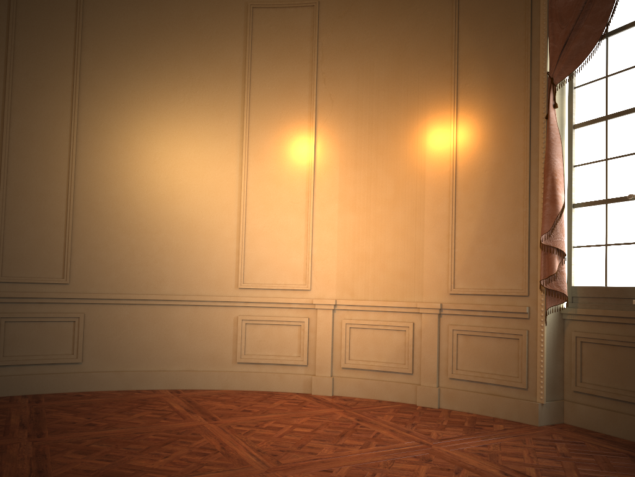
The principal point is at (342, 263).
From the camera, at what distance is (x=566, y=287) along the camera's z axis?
409cm

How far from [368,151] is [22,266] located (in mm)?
3232

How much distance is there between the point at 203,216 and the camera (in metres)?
5.32

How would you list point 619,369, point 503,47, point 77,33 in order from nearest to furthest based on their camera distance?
point 619,369 → point 503,47 → point 77,33

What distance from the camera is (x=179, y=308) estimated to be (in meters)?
5.26

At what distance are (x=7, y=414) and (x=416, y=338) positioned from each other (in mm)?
3249

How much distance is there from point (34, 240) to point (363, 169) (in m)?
3.01

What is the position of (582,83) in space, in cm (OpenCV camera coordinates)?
(186, -140, 426)

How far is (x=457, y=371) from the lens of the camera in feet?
15.1

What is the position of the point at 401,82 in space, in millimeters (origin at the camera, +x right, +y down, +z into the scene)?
(538, -1665, 5049)

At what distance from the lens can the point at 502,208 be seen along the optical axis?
175 inches

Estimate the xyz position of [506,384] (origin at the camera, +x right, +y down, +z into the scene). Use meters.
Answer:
(1.29, 0.95, 4.31)

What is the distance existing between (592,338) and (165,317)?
3.72 meters

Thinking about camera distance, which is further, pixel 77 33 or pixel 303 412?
pixel 77 33

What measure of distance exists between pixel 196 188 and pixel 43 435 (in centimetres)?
261

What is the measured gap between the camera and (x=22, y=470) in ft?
9.37

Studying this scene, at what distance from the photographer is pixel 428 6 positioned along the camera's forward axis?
497 cm

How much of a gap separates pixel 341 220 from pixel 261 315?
1197mm

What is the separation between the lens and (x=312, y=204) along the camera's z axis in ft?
17.3

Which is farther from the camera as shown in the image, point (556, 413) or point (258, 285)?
point (258, 285)

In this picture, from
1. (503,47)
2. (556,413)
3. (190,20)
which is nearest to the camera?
(556,413)

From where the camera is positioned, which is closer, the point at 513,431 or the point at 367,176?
the point at 513,431

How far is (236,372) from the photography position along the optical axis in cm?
524
